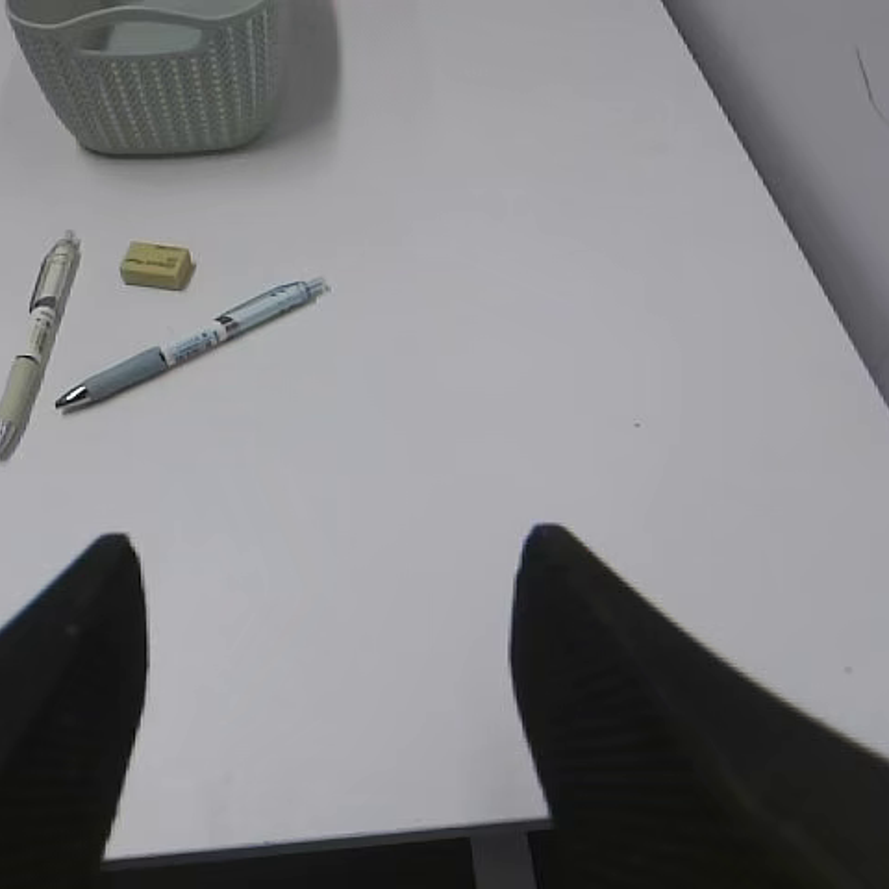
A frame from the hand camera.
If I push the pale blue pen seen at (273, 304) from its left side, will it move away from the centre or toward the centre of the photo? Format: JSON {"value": "toward the centre"}
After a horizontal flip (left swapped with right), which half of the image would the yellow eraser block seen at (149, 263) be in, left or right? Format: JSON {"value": "right"}
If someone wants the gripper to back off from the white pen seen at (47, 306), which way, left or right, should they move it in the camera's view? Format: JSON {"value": "right"}
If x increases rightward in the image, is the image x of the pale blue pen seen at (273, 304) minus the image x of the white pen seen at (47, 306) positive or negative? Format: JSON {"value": "positive"}
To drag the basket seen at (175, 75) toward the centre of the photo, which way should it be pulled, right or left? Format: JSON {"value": "right"}
